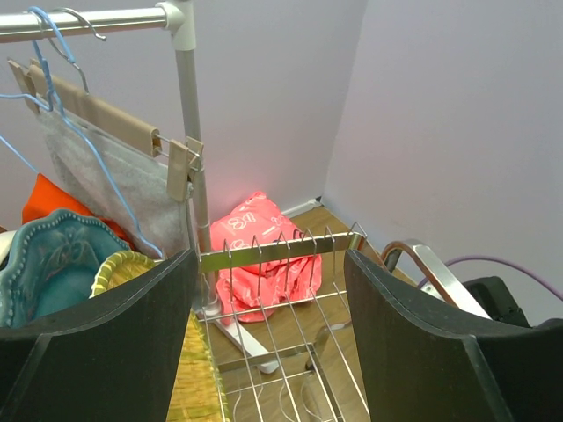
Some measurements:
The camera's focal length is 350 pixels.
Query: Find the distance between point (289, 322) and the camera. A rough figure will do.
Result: 730 millimetres
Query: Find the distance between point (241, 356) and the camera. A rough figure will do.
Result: 656 millimetres
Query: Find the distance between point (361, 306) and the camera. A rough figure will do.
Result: 119 millimetres
